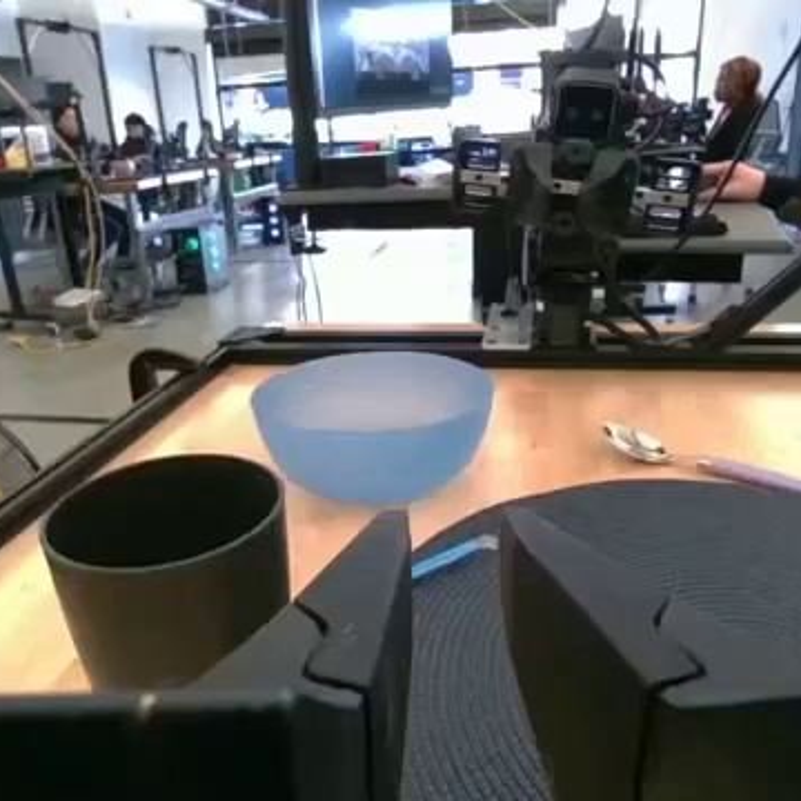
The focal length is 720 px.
Still short of the lavender handle after the jaws advance 200 millimetres straight ahead? Reply YES or NO.
YES
Which way must you shift to be aligned with the lavender handle: left or right? Answer in a sentence.
Relative to the gripper, the lavender handle is on the right.
